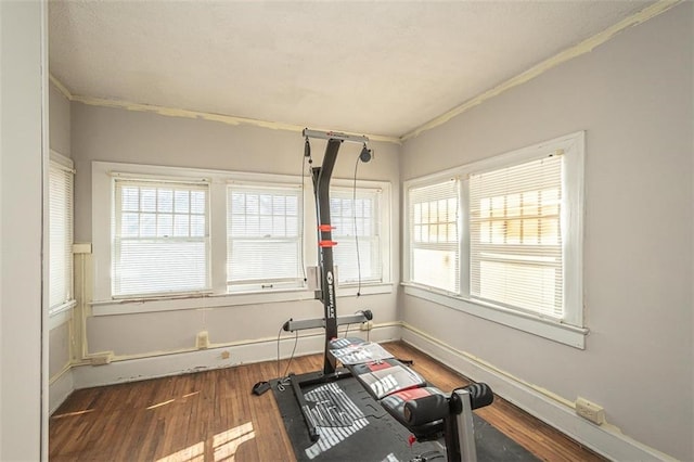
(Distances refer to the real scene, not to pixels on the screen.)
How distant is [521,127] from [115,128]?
349 cm

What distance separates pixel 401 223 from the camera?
4.02 m

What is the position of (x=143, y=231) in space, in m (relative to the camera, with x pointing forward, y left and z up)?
(3.01, 1.92, -0.01)

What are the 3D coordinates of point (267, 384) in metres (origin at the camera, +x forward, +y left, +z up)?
(2.81, 0.71, -1.36)

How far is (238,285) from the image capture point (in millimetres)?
3359

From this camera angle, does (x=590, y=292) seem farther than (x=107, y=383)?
No

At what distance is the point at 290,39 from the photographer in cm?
197

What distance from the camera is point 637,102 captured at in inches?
70.3

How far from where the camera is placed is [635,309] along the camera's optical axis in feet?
5.92

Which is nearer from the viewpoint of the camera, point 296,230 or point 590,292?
point 590,292

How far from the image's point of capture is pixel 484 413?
237cm

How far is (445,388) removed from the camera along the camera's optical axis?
9.08ft

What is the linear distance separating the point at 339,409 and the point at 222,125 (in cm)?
285

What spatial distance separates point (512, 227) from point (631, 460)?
5.05ft

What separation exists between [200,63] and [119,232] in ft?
5.72

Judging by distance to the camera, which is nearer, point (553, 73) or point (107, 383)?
point (553, 73)

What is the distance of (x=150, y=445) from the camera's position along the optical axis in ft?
6.70

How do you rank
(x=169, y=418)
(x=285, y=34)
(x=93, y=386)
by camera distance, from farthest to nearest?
(x=93, y=386)
(x=169, y=418)
(x=285, y=34)

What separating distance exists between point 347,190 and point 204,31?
2.17m

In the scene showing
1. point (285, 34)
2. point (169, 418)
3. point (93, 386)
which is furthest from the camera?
point (93, 386)

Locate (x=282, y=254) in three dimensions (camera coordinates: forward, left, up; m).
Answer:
(3.52, 0.71, -0.26)

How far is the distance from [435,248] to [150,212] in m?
2.88

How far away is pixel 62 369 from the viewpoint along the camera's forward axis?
261 centimetres
